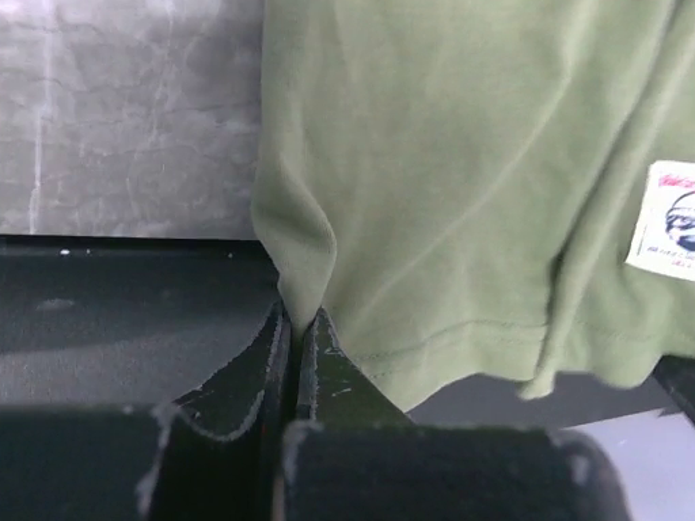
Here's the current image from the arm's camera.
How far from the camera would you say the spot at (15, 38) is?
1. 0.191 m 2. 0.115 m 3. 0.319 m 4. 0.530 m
2
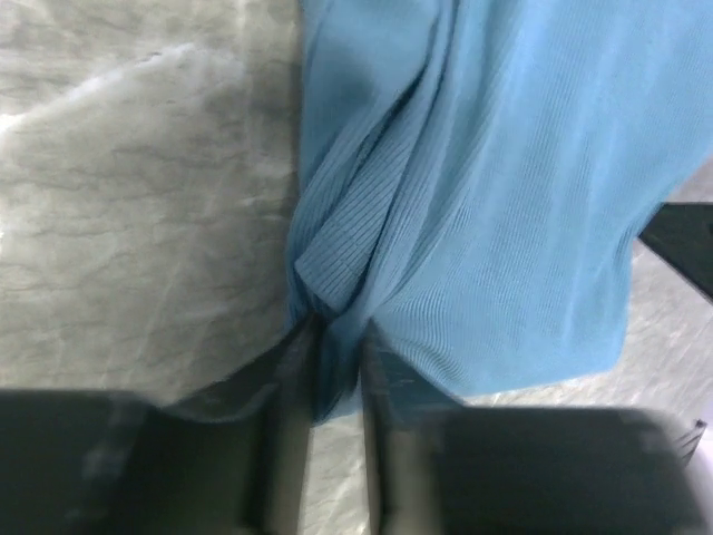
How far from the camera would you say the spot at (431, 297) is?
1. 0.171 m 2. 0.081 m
1
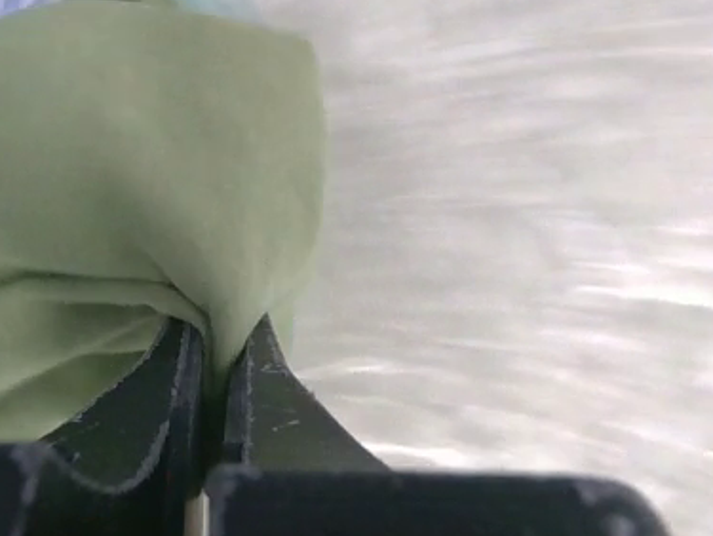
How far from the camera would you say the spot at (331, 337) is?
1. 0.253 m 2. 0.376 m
2
